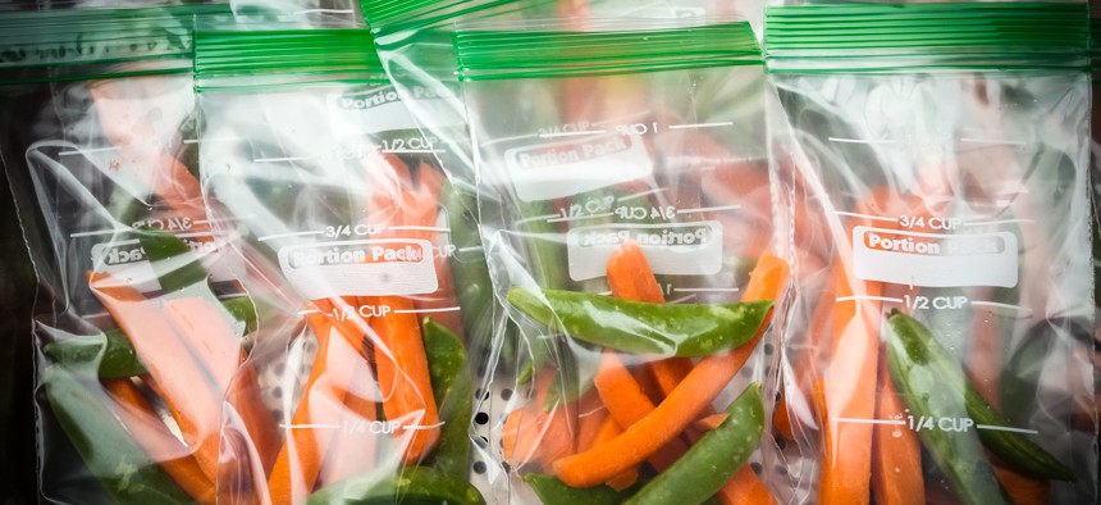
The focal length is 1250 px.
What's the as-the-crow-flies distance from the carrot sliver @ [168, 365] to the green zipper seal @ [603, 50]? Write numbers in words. Seven inches
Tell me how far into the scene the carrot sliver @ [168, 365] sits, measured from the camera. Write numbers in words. Seventeen inches
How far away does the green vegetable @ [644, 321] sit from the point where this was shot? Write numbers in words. Fifteen inches
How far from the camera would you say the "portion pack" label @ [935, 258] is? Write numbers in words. Sixteen inches
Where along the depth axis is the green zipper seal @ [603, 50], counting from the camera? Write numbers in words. Seventeen inches
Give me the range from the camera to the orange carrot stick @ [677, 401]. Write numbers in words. Fifteen inches
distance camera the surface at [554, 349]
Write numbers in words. Sixteen inches
